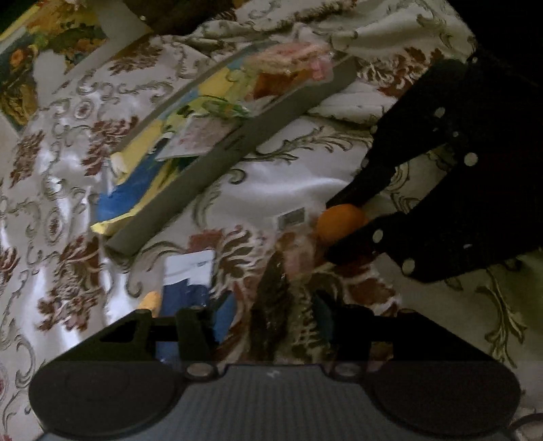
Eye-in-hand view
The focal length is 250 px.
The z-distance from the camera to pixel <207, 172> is 23 centimetres.
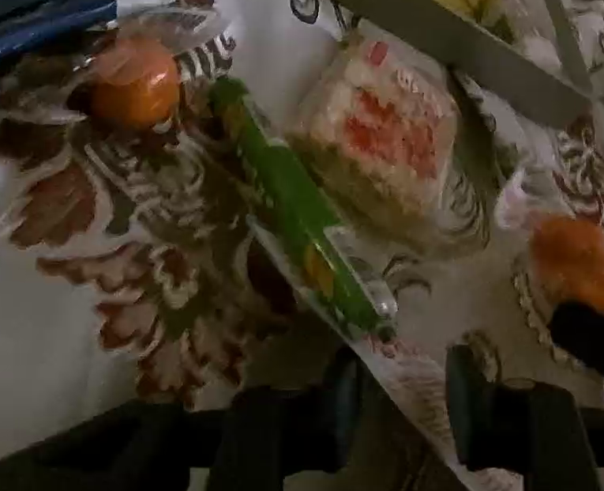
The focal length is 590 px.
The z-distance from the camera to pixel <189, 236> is 20 centimetres.
